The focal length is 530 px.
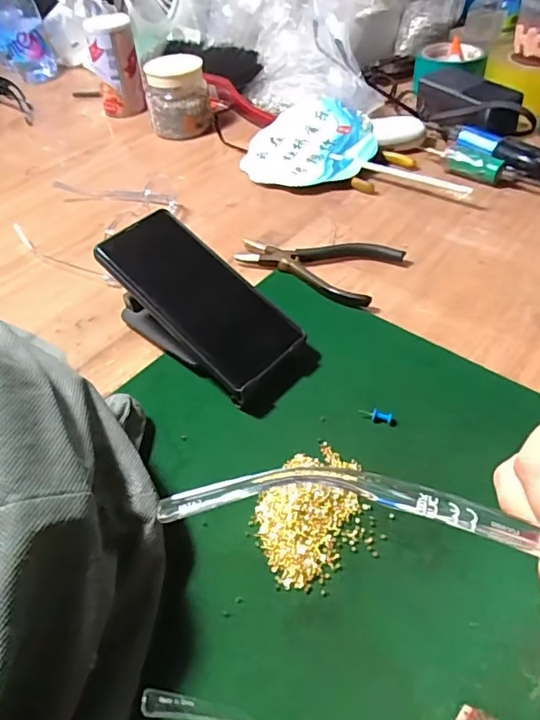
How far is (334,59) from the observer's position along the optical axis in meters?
0.673

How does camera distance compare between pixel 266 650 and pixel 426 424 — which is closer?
pixel 266 650

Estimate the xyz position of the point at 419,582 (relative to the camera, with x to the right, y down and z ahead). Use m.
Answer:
(0.080, 0.119, 0.294)

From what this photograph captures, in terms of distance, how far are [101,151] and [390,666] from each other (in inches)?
25.91

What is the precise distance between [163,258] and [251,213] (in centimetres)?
18.1

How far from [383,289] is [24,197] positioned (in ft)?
1.430

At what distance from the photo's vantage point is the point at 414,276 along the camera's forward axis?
0.468 metres

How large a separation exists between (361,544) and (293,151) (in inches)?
18.30

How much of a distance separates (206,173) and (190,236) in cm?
23.4

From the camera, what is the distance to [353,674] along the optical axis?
268 millimetres

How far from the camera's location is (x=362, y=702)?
0.260 meters

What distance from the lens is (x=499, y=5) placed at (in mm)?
714

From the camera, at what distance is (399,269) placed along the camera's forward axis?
1.552 feet

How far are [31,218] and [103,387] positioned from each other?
27.6 cm

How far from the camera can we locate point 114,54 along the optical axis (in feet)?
2.251

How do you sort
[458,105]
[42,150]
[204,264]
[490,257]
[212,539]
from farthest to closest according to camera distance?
[42,150], [458,105], [490,257], [204,264], [212,539]

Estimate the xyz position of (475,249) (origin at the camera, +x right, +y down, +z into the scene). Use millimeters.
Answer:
(186, -101, 482)

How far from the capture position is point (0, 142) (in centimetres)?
72.9

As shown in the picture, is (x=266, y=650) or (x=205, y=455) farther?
(x=205, y=455)

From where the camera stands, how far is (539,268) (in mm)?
461

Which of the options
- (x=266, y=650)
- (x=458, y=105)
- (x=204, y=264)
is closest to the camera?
(x=266, y=650)

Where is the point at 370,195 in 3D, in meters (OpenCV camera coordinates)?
(0.107, -0.175, 0.557)

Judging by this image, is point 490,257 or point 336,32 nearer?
point 490,257
